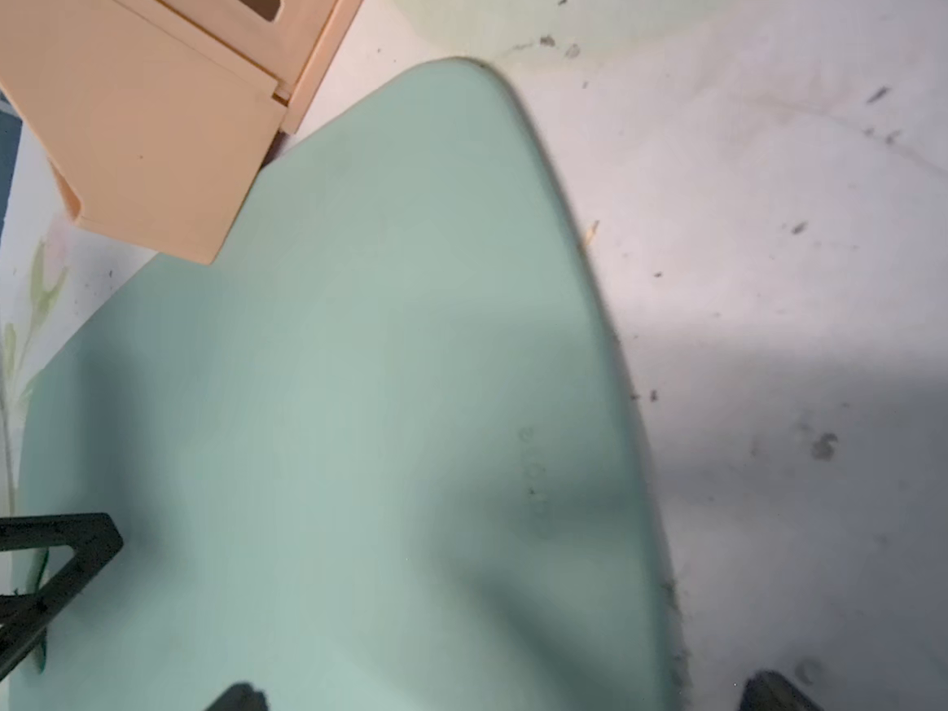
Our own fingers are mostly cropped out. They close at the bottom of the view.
Tell me the gap between the fingertips and the peach perforated plastic file organiser at pixel (153, 7). Report lengths in centimetres.
=> 17.6 cm.
how far left-right is the mint-green plastic cutting board at pixel (338, 414) relative to the hand
Report lengths in centimetres.
=> Left 4.7 cm.
How much does the wrist need to advance for the fingertips to be even with the mint-green plastic cutting board at pixel (338, 414) (centimetres)?
=> 7.5 cm.
